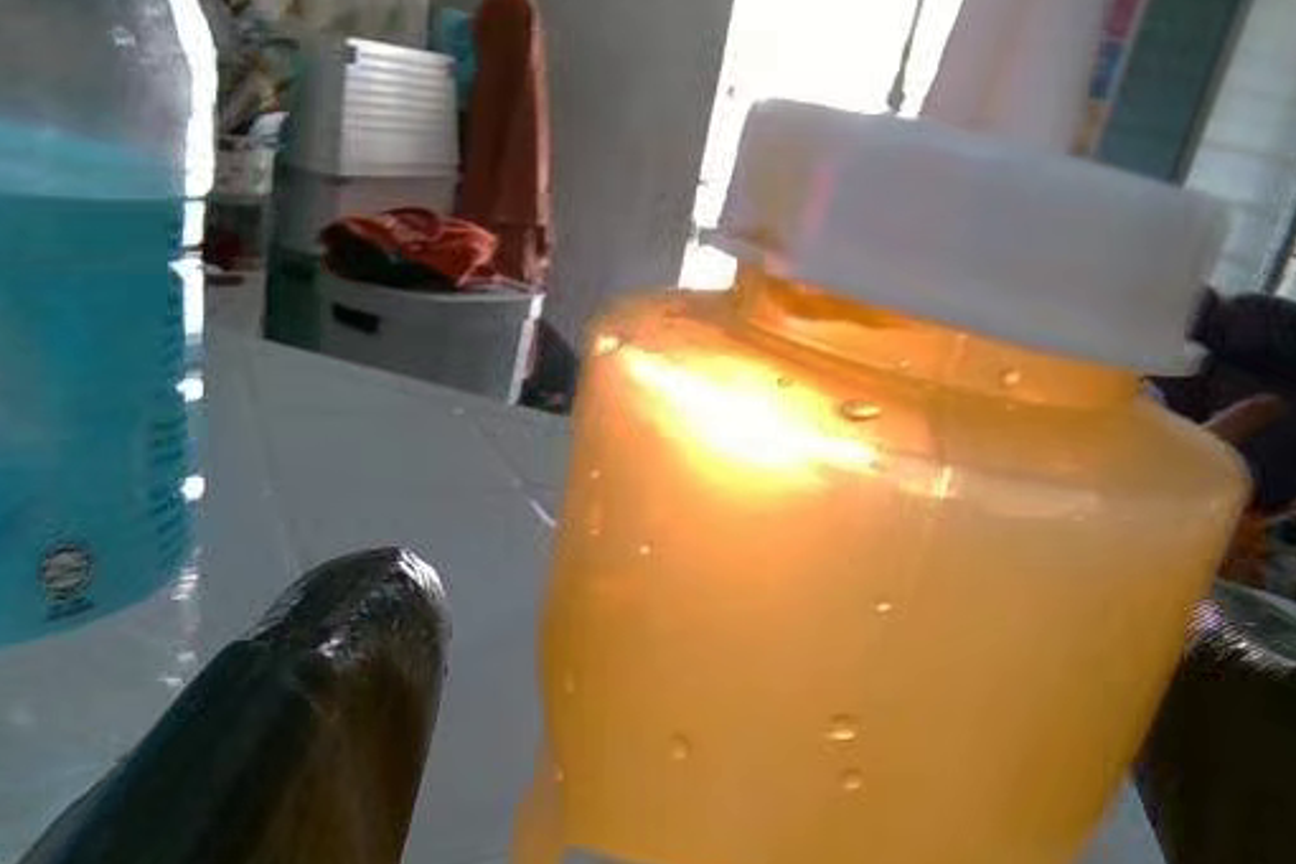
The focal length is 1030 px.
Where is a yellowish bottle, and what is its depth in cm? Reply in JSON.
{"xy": [903, 667], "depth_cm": 7.4}
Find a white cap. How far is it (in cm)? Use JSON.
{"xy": [1005, 240], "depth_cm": 6.5}
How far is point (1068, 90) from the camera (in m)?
0.068
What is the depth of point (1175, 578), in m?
0.071
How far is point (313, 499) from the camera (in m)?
0.399
